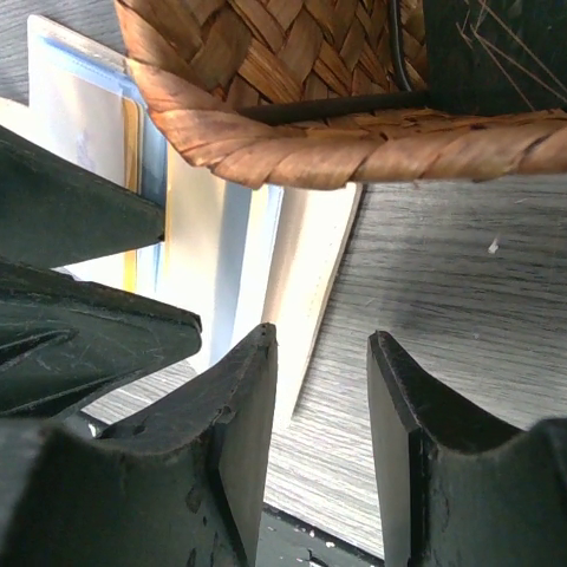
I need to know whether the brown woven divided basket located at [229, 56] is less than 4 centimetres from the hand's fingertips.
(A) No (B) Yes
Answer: (A) No
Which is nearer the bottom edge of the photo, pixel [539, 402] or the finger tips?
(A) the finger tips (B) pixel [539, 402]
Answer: (B) pixel [539, 402]
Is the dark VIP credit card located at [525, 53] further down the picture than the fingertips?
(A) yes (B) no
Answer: (B) no
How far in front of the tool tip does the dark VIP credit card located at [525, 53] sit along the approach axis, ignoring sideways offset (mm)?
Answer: 13 millimetres
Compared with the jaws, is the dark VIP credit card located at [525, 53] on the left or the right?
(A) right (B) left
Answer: (A) right
